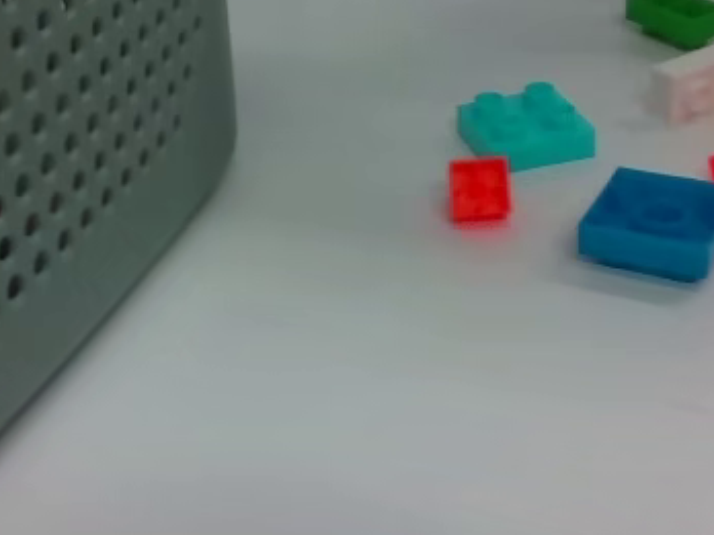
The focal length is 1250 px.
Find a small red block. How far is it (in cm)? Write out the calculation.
Location: (479, 181)
Endpoints: (477, 158), (481, 219)
Apparent size = sqrt((481 - 477)^2 + (219 - 158)^2) = 61 px
True size: about 1.7 cm
Distance from the camera = focal length * true size / apparent size = 1250 * 1.7 / 61 = 34.8 cm
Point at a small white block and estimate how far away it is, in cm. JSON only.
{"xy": [712, 78], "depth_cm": 38.0}
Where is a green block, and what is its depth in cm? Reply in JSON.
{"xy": [671, 13], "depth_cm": 41.9}
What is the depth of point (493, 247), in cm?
33.7
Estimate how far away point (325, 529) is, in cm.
25.8
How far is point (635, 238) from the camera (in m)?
0.311
